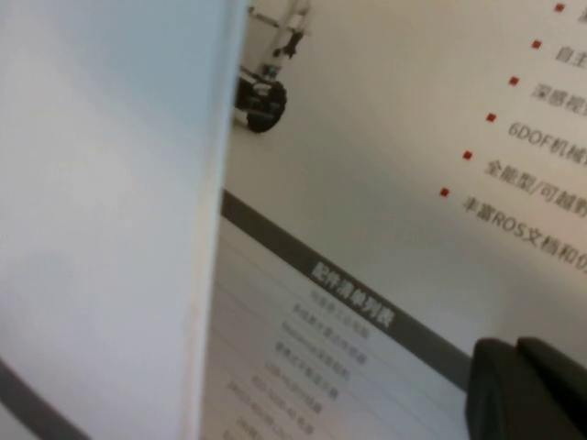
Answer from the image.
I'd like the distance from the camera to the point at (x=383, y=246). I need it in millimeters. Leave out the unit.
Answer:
137
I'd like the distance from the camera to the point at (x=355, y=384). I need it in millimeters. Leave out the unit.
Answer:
139
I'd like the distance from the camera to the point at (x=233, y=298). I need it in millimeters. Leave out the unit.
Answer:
160
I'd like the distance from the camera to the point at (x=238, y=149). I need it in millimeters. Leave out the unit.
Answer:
160
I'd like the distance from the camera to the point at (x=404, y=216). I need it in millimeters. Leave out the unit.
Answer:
136
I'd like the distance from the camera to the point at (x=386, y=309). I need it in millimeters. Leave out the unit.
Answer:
136
